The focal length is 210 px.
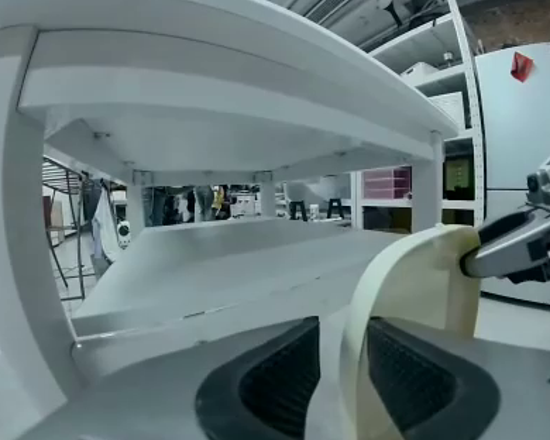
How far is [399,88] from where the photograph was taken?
17.3 centimetres

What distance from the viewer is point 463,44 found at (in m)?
0.709

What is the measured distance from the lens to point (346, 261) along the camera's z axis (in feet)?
0.842

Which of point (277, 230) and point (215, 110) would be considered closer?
point (215, 110)

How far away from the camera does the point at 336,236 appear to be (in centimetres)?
41.0

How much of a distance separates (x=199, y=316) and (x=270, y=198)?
76.5cm

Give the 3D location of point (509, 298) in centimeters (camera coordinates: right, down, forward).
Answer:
(137.6, 52.4, 74.4)

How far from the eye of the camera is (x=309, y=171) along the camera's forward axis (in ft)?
2.127

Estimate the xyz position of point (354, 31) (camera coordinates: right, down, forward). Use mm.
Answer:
(759, -2183, 1817)

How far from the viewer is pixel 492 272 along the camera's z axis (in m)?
0.113

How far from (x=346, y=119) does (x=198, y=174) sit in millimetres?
705

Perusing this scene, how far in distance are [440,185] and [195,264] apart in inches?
16.14

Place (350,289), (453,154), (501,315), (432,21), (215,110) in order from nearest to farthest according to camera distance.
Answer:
(215,110), (350,289), (501,315), (432,21), (453,154)

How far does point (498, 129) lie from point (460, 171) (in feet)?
1.435

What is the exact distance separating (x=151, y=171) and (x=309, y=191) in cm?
146.1

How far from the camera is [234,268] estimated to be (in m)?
0.275

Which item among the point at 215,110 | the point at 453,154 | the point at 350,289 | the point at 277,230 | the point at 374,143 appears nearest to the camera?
the point at 215,110

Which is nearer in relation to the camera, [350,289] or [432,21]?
[350,289]

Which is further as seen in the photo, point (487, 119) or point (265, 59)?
point (487, 119)

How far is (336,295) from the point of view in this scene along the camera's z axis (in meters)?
0.231

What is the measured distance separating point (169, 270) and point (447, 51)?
2190 mm

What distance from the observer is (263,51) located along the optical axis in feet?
0.425

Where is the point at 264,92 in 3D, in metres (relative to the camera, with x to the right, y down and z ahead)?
(-0.012, -0.093, 0.145)
